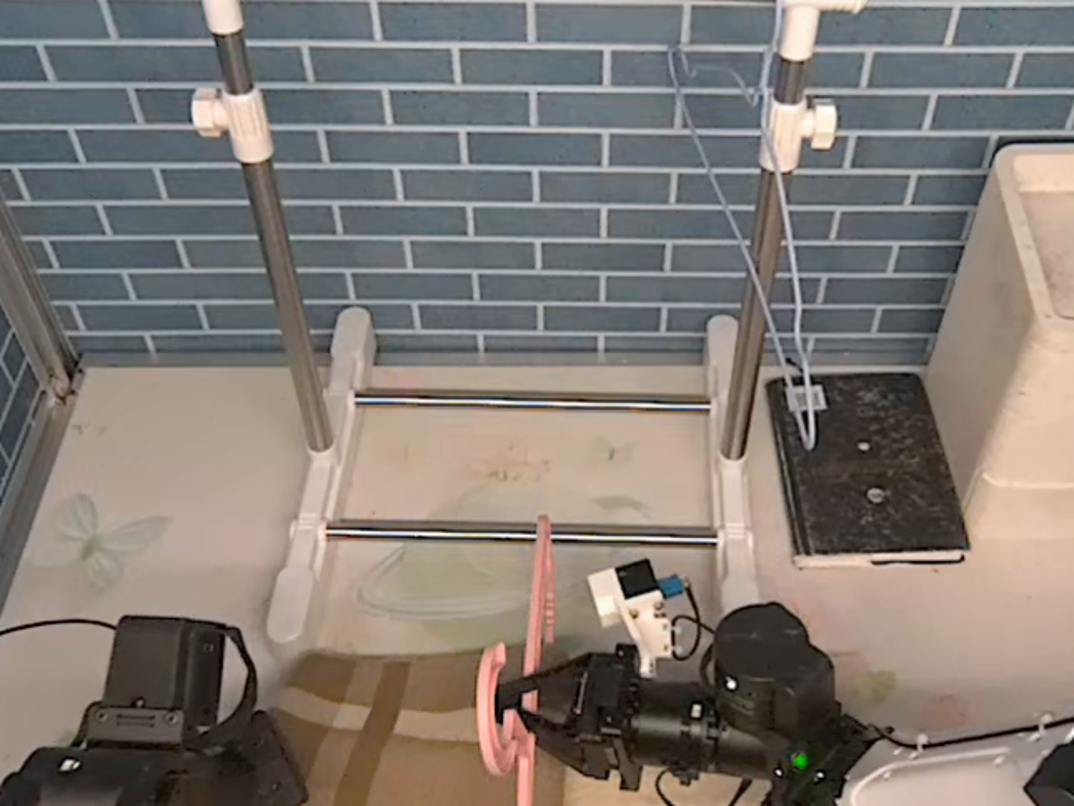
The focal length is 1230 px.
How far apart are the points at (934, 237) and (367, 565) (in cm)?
60.0
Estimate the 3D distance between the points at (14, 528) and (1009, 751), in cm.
95.5
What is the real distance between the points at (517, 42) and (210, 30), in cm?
29.4
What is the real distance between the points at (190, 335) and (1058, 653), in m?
0.878
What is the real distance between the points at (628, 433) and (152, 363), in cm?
50.9
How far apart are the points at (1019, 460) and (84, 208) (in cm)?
86.3
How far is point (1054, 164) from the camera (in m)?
1.024
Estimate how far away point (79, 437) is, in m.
1.173
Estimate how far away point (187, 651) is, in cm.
67.0
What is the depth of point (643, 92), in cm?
103.2
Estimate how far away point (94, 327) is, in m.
1.241
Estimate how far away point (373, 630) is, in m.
1.049
